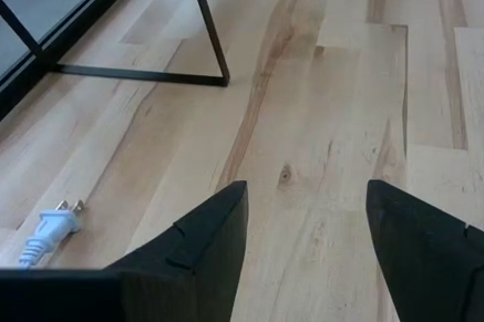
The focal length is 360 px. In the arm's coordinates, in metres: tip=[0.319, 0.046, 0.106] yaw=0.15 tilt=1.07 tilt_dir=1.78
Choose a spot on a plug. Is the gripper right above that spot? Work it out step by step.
Plug: pixel (53, 227)
Going straight down, the gripper lands at: (318, 307)
Offset right in the image ≈ -0.168 m
Offset up in the image ≈ 0.047 m
Image right, in the arm's axes = (cos(yaw), sin(yaw)) = (cos(0.15), sin(0.15)) = (0.989, 0.149)
Image up, in the arm's axes = (-sin(yaw), cos(yaw)) = (-0.149, 0.989)
Move = offset right × image right + offset up × image up = -0.168 × (0.989, 0.149) + 0.047 × (-0.149, 0.989) = (-0.173, 0.021) m
New position = tip + move = (0.319, 0.046) + (-0.173, 0.021) = (0.146, 0.067) m
Distance to move = √((-0.173)² + 0.021²) = 0.174 m
Lined up (within 0.02 m)? 0.174 ≥ 0.02, so no
